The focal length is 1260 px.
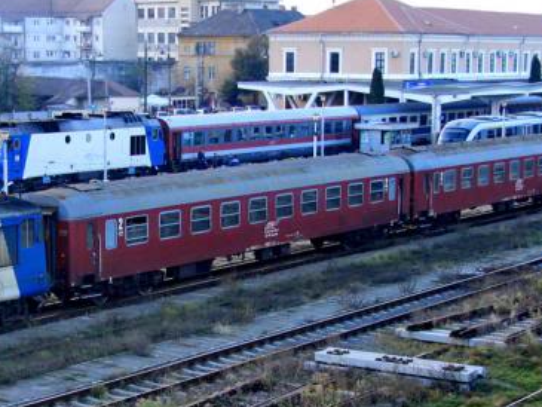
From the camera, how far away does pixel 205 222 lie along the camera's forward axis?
106 ft

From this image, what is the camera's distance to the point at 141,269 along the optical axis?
1205 inches

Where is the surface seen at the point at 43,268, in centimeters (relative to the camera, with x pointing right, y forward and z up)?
(-512, 2804, -145)

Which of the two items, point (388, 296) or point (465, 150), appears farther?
point (465, 150)

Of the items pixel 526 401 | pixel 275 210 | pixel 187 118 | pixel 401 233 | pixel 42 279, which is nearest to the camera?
pixel 526 401

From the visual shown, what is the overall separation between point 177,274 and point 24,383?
10.3 metres

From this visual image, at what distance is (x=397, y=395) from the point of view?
22.2 m

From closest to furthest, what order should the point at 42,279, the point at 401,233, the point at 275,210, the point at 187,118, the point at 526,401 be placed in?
the point at 526,401
the point at 42,279
the point at 275,210
the point at 401,233
the point at 187,118

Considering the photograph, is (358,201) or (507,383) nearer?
(507,383)

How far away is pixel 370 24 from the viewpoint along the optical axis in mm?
80175

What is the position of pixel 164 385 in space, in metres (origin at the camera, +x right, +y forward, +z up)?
(-1.92, 22.29, -3.26)

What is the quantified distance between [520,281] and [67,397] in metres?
16.0

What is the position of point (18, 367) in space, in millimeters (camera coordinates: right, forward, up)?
(-4837, 23718, -3140)

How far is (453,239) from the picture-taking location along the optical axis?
4189 centimetres

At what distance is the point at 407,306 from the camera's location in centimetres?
3047

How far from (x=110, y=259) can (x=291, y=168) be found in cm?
824

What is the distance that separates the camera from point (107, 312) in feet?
95.7

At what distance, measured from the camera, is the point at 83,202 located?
94.5 feet

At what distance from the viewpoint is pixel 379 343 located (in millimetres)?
26268

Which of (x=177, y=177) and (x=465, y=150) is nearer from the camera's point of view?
(x=177, y=177)

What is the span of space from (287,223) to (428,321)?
838 cm

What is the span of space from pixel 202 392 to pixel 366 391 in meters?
2.87

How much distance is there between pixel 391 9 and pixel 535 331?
182 feet
